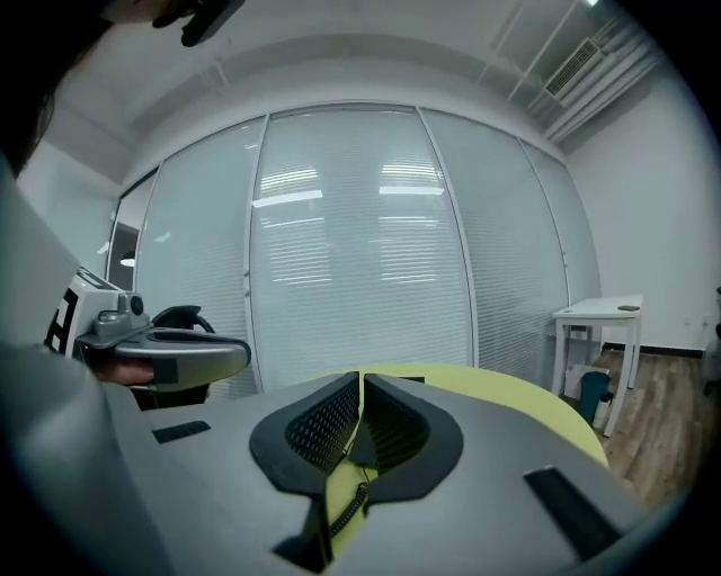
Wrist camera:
Range to pixel <273, 159>?
0.749 m
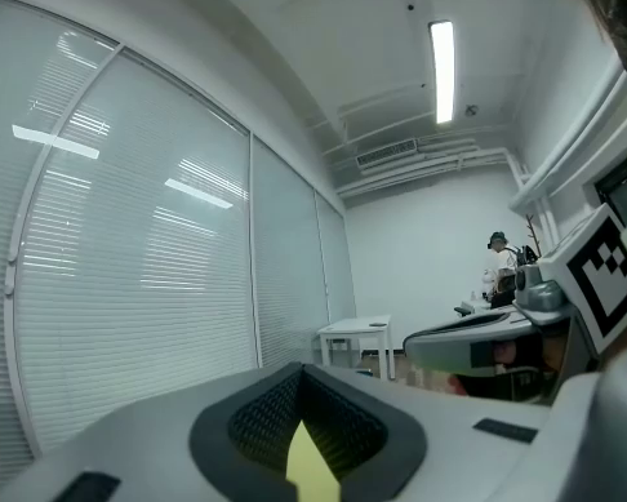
Range to pixel <174, 350>?
0.608 m
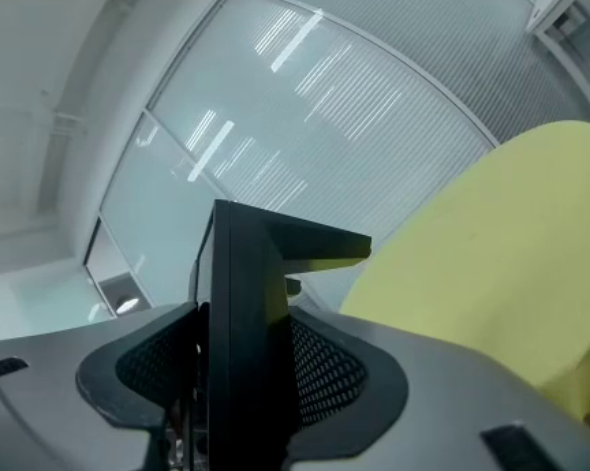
Range to pixel <99, 142>?
1.105 m
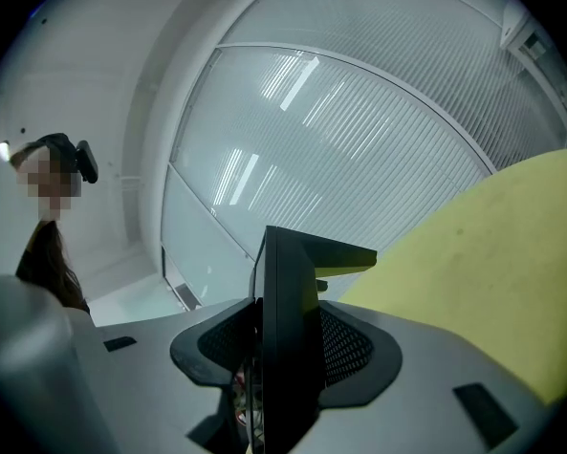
Range to pixel <276, 96>?
0.537 m
